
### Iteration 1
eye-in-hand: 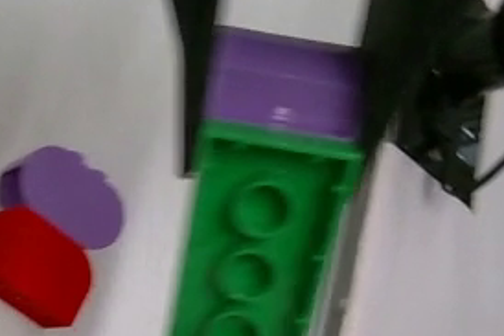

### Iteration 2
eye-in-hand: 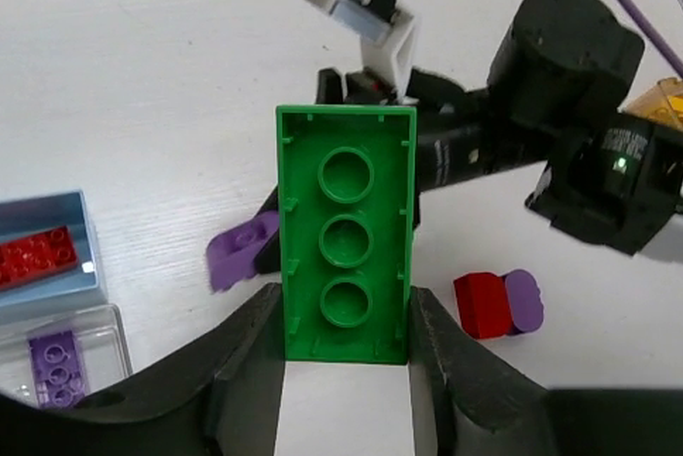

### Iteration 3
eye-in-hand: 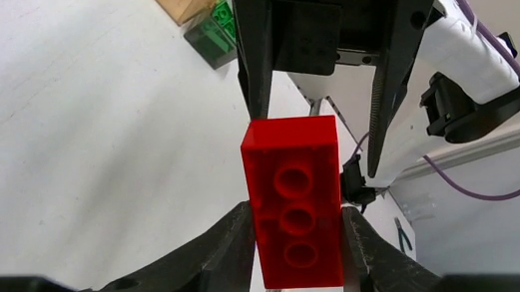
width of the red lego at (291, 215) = 3 centimetres
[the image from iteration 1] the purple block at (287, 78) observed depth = 15 centimetres
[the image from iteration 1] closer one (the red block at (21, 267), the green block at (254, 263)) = the green block
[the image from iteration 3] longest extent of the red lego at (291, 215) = 7 centimetres
